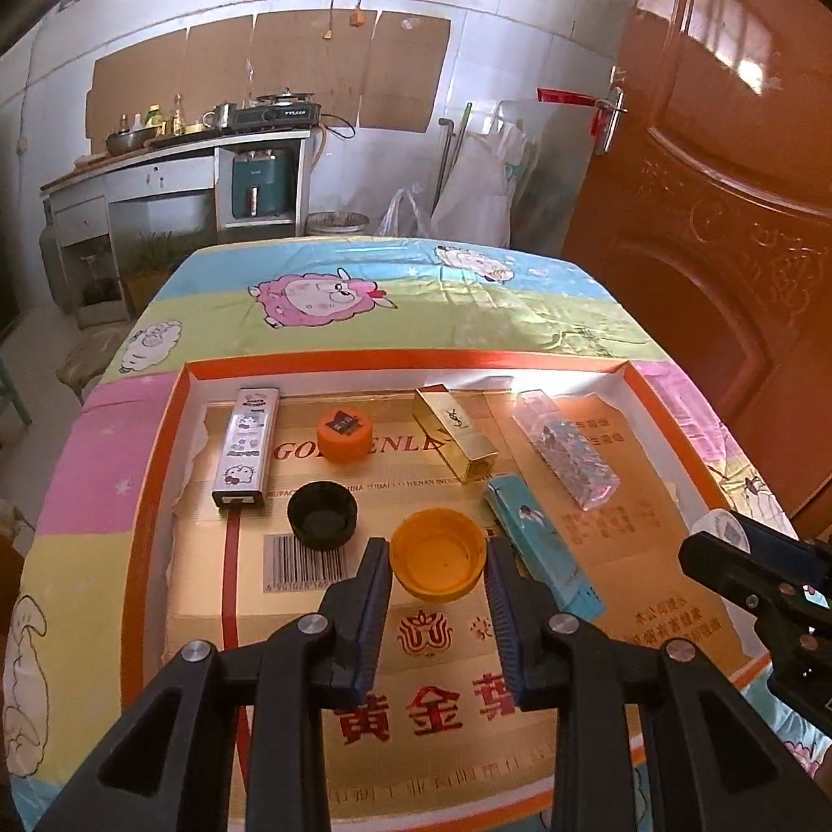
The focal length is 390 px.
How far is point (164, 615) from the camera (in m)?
0.122
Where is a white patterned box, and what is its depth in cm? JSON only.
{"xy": [247, 447], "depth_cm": 17.7}
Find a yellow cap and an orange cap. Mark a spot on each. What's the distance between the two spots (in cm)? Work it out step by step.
Yellow cap: pixel (439, 562), depth ≈ 11.9 cm
Orange cap: pixel (345, 434), depth ≈ 19.6 cm
Offset across the image ≈ 6.4 cm
Depth offset = 19.6 − 11.9 = 7.7 cm
Straight-line distance = √(offset across the image² + depth offset²) = √(6.4² + 7.7²) = 10.0 cm
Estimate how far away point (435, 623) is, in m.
0.149
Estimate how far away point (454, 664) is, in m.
0.139
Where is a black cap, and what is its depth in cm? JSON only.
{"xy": [322, 516], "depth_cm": 16.8}
